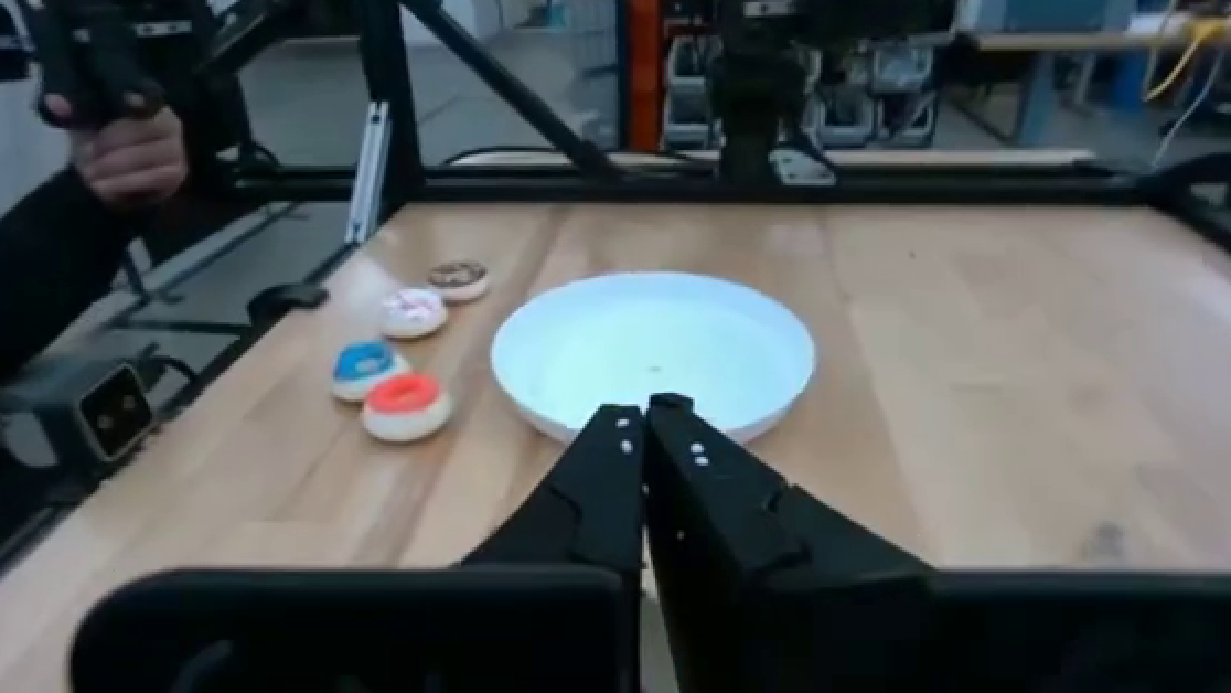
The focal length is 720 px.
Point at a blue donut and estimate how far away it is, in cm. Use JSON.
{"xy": [369, 358], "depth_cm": 45.1}
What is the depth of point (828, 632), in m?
0.046
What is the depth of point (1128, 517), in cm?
31.9
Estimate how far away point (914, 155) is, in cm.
76.3
